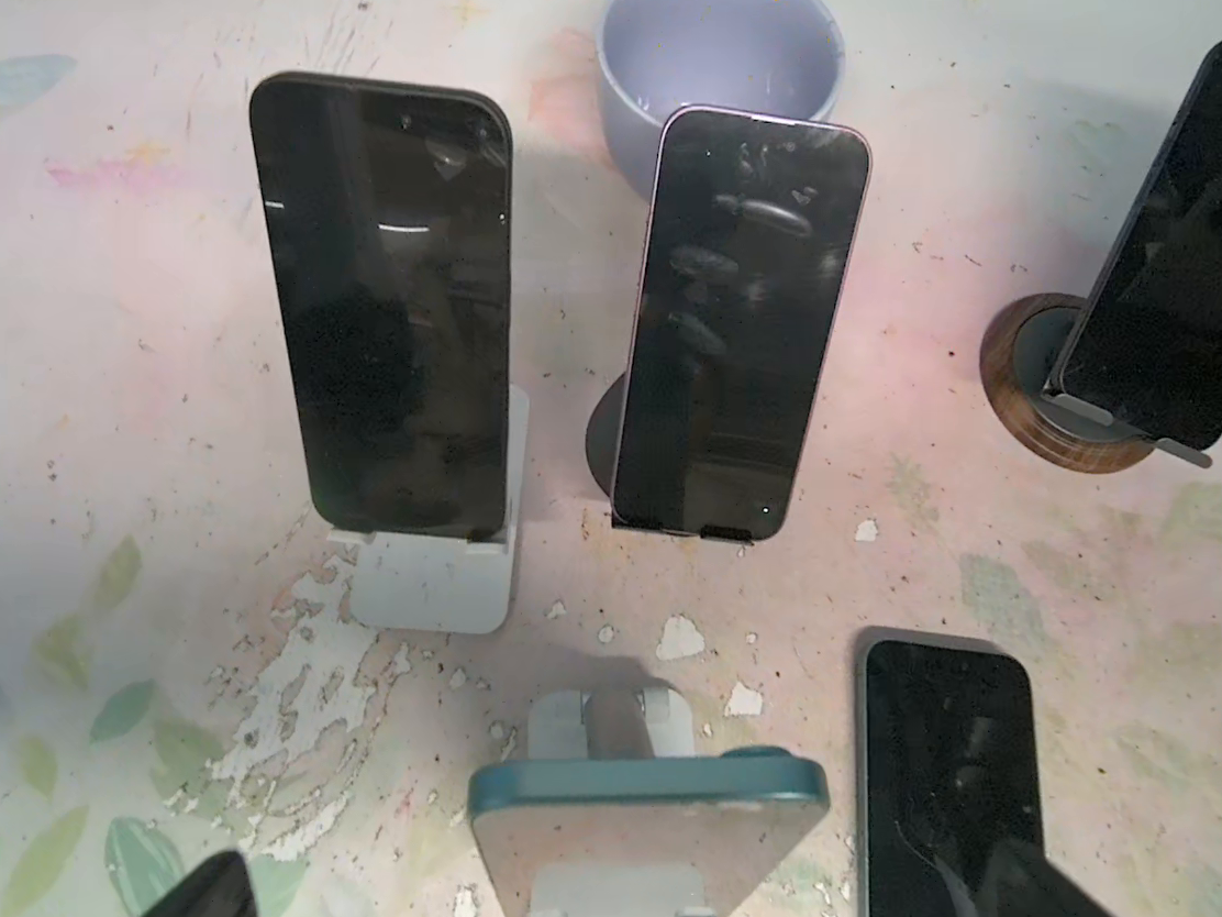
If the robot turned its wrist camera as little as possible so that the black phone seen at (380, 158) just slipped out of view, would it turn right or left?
right
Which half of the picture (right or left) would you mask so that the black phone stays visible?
right
